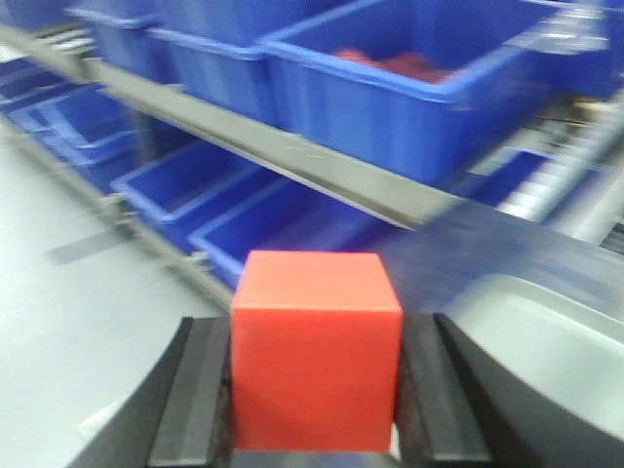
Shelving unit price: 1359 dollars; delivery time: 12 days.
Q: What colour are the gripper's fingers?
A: Black
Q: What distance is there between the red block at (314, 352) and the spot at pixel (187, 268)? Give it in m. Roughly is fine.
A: About 1.34 meters apart.
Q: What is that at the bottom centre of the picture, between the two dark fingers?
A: It's a red block held in the gripper.
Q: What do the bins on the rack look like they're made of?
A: Plastic
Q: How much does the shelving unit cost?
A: 1359 dollars
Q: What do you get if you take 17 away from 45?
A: Taking 17 away from 45 leaves 28.
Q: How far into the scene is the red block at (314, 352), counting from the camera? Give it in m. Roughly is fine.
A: It's 0.10 meters away.
